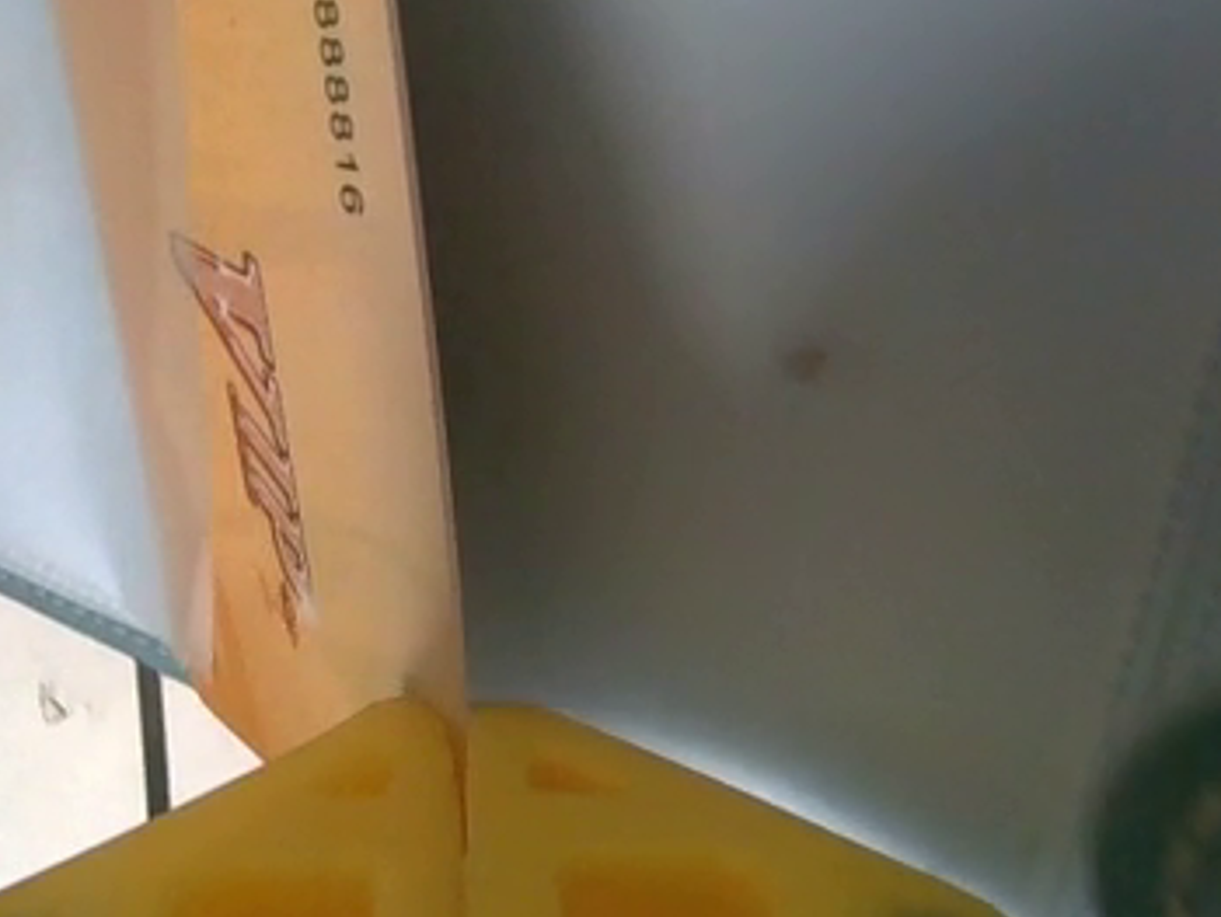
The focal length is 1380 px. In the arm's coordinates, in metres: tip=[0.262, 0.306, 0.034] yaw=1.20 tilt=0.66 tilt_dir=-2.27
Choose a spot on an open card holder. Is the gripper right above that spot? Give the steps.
Open card holder: pixel (891, 123)
Going straight down, the gripper lands at: (635, 638)
Offset right in the picture ~ 0.018 m
Offset up in the picture ~ 0.044 m
Picture right, in the arm's axes = (cos(yaw), sin(yaw)) = (cos(1.20), sin(1.20)) = (0.362, 0.932)
Picture up, in the arm's axes = (-sin(yaw), cos(yaw)) = (-0.932, 0.362)
Move = offset right * picture right + offset up * picture up = 0.018 * (0.362, 0.932) + 0.044 * (-0.932, 0.362) = (-0.034, 0.033) m
New position = tip + move = (0.262, 0.306) + (-0.034, 0.033) = (0.228, 0.339) m
Distance to move = sqrt((-0.034)**2 + 0.033**2) = 0.047 m
Lined up (within 0.02 m)? 0.047 >= 0.02, so no
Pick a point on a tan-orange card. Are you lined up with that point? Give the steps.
Tan-orange card: pixel (231, 176)
Going straight down, the gripper lands at: (635, 638)
Offset right in the picture ~ -0.021 m
Offset up in the picture ~ 0.039 m
Picture right, in the arm's axes = (cos(yaw), sin(yaw)) = (cos(1.20), sin(1.20)) = (0.362, 0.932)
Picture up, in the arm's axes = (-sin(yaw), cos(yaw)) = (-0.932, 0.362)
Move = offset right * picture right + offset up * picture up = -0.021 * (0.362, 0.932) + 0.039 * (-0.932, 0.362) = (-0.044, -0.005) m
New position = tip + move = (0.262, 0.306) + (-0.044, -0.005) = (0.218, 0.301) m
Distance to move = sqrt((-0.044)**2 + (-0.005)**2) = 0.044 m
Lined up (within 0.02 m)? 0.044 >= 0.02, so no
